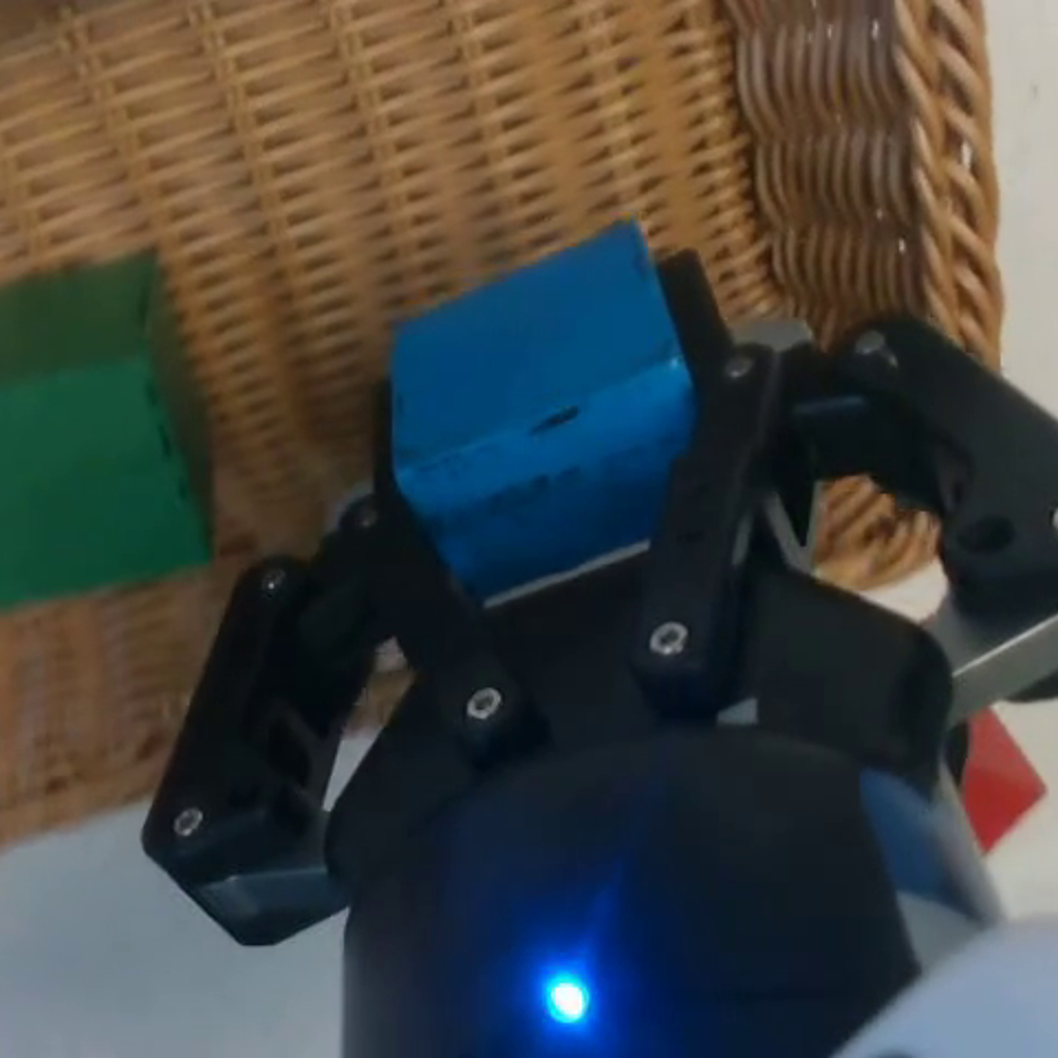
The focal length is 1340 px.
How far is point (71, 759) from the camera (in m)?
0.32
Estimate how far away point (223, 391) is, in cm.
31.6
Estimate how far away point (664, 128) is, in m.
0.29
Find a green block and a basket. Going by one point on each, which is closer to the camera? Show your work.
Green block: at (49, 413), depth ≈ 25.7 cm
Basket: at (329, 164), depth ≈ 29.1 cm
Compare the depths: 25.7 < 29.1
Closer: green block
